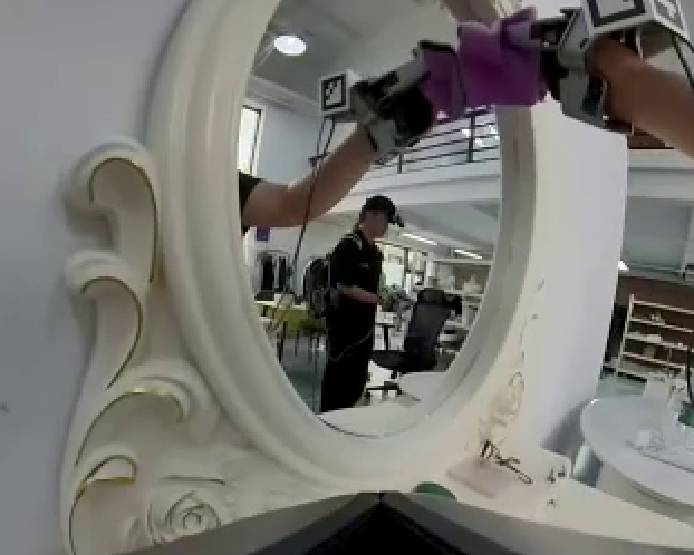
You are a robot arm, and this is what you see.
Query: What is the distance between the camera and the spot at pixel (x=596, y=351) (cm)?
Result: 114.1 centimetres.
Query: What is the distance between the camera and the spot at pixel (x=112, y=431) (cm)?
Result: 16.9 centimetres.
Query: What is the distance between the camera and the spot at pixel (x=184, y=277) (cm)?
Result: 18.7 centimetres.
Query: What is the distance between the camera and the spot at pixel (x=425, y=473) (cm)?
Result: 38.3 centimetres.
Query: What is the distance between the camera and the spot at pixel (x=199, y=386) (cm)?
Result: 19.9 centimetres.
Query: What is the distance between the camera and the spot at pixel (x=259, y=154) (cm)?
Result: 598.7 centimetres.
